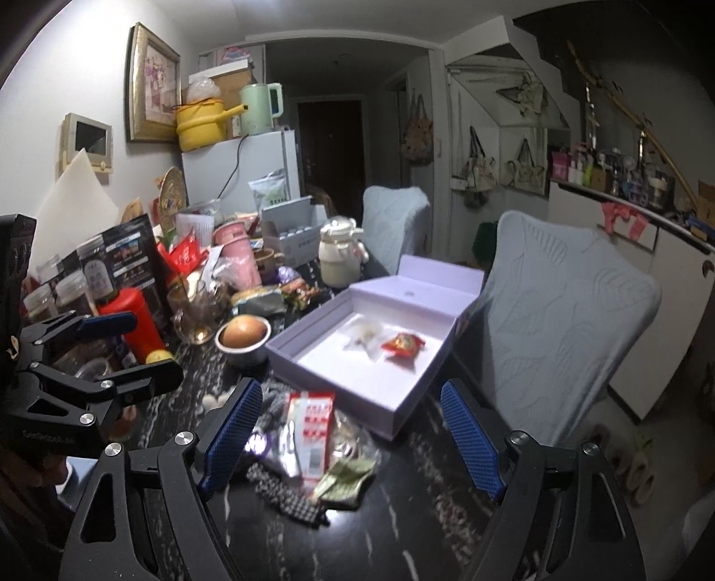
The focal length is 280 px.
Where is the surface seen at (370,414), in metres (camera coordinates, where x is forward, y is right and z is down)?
(0.309, 0.021, 0.129)

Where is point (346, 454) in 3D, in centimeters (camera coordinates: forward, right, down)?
(27.8, -0.7, 16.8)

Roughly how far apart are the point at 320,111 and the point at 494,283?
377.3 cm

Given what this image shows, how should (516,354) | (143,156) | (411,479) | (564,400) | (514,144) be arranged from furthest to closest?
(514,144)
(143,156)
(516,354)
(564,400)
(411,479)

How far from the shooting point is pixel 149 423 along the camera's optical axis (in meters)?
0.318

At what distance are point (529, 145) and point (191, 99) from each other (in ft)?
8.376

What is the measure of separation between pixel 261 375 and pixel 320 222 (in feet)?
1.955

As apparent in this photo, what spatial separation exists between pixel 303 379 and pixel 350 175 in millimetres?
3877

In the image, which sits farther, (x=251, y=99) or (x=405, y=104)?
(x=405, y=104)

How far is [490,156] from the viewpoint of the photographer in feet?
5.937

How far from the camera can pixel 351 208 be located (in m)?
3.909

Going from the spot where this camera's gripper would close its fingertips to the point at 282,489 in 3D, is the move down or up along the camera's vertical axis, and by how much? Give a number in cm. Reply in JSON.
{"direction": "down", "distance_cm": 15.4}

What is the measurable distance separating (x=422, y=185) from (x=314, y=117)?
2.202 metres

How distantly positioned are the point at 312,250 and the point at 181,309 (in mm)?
469

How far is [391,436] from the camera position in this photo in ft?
1.006

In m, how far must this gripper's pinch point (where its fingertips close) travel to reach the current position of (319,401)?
0.202

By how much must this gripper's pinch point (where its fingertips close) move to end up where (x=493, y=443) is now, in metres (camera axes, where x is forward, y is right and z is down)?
(-0.057, 0.044, 0.008)

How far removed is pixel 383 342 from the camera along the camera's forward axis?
476mm

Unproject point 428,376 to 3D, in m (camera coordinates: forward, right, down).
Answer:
(0.364, 0.106, 0.100)

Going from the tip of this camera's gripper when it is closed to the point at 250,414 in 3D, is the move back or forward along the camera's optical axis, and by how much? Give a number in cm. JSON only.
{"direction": "back", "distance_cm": 3.1}

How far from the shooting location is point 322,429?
285 mm

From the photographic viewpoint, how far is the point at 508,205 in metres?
1.989

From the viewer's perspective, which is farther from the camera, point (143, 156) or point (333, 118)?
point (333, 118)

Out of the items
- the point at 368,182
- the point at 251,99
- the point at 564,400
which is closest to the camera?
the point at 564,400

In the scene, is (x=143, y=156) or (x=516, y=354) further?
(x=143, y=156)

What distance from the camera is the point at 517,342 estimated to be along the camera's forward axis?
1.739 ft

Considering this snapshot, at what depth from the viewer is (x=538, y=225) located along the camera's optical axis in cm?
51.9
